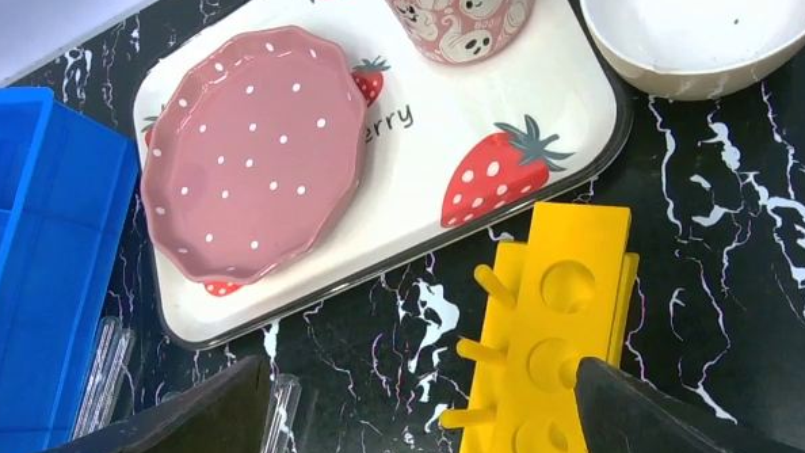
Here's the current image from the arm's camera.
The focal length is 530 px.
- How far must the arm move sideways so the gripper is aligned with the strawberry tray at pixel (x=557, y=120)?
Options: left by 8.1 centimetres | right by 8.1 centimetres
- right by 8.1 centimetres
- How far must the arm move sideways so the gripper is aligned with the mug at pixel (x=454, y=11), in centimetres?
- Right by 1.8 centimetres.
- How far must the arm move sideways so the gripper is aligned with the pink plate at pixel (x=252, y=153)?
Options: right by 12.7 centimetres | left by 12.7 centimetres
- left by 12.7 centimetres
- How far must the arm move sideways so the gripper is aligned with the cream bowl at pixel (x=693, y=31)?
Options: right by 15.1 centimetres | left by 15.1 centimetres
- right by 15.1 centimetres
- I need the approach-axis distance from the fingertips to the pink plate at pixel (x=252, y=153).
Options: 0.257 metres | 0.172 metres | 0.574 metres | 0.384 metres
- 0.257 metres
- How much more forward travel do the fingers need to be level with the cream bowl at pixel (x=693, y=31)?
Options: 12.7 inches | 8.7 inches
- 8.7 inches
